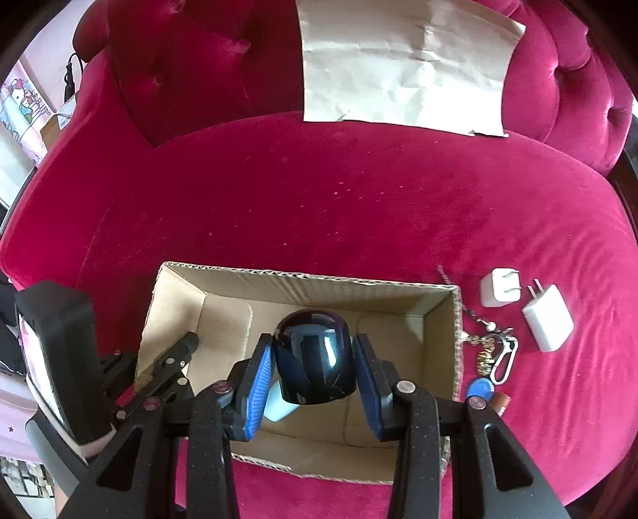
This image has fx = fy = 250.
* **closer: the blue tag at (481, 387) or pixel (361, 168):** blue tag at (481, 387)
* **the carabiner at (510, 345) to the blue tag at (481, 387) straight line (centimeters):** 4.6
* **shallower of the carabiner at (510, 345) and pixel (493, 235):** carabiner at (510, 345)
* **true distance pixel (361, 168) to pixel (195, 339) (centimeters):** 23.9
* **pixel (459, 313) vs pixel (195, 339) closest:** pixel (459, 313)
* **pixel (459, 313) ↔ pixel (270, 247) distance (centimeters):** 17.0
